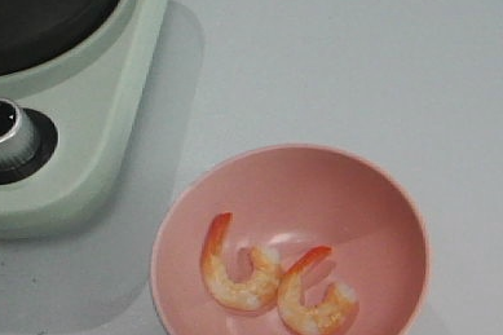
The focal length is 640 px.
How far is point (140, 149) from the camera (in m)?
0.415
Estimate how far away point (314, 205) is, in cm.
35.4
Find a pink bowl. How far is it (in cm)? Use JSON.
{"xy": [294, 197], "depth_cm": 35.2}
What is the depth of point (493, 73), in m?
0.440
